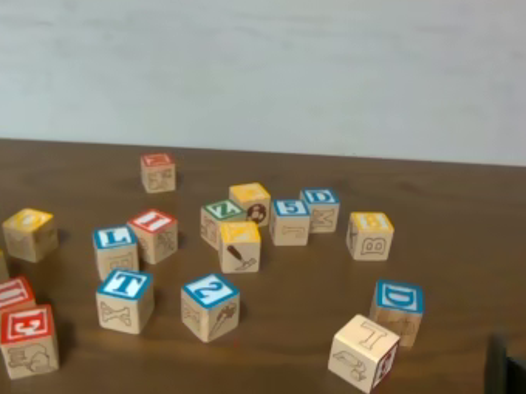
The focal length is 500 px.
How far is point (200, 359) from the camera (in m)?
0.33
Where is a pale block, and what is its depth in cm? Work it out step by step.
Position in the image: (28, 227)
Edge pixels: (25, 209), (36, 262)
Apparent span = √((36 - 25)² + (262 - 209)²) = 54 px
Real span ≈ 4.5 cm
Depth = focal length · real span / apparent span = 500 · 4.5 / 54 = 41.7 cm
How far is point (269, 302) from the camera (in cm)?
37.7
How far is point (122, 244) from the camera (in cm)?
37.9
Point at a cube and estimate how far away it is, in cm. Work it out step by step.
Position in the image: (126, 292)
Edge pixels: (125, 271), (125, 332)
Apparent span = 332 - 271 = 61 px
Real span ≈ 4.2 cm
Depth = focal length · real span / apparent span = 500 · 4.2 / 61 = 34.4 cm
